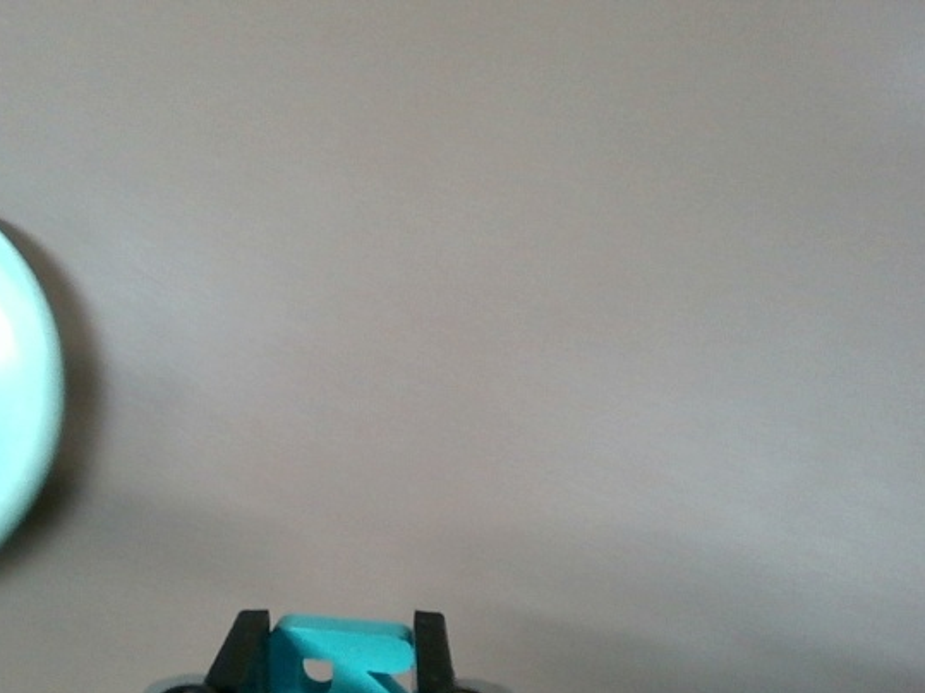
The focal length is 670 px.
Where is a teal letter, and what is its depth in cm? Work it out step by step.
Pixel: (340, 676)
Edges: (267, 667), (396, 679)
Size in pixels = √((396 − 267)² + (679 − 667)²) = 130 px
True size ≈ 2.8 cm
Distance from the camera = focal length × true size ÷ size in pixels = 670 × 2.8 ÷ 130 = 14.4 cm
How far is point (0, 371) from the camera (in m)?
0.315
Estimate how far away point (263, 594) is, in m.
0.315
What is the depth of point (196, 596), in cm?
31.6
